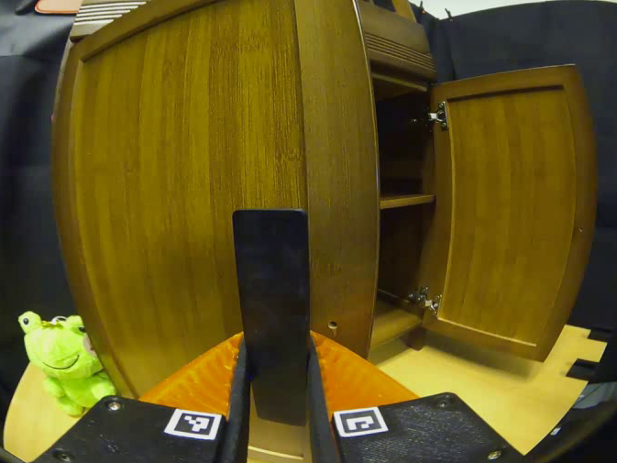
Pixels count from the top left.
> Point to a green frog toy. Answer NOT_FOUND if you can't see it.
(65, 354)
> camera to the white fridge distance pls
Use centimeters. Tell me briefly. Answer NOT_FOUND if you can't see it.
NOT_FOUND
